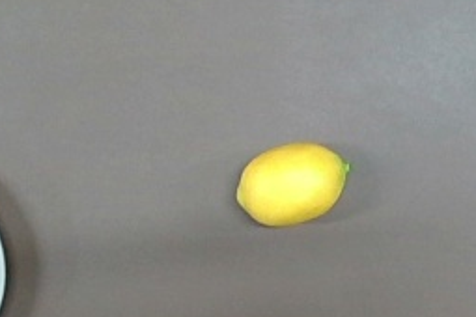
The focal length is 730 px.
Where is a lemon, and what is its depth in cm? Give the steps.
Pixel: (290, 183)
Opposite edges: (244, 167), (337, 201)
Size in the image = √((337 - 244)² + (201 - 167)²) = 99 px
True size ≈ 7.7 cm
Distance = focal length × true size / size in the image = 730 × 7.7 / 99 = 56.8 cm
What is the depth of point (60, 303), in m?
0.63
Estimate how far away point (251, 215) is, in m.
0.62
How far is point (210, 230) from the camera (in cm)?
61.9
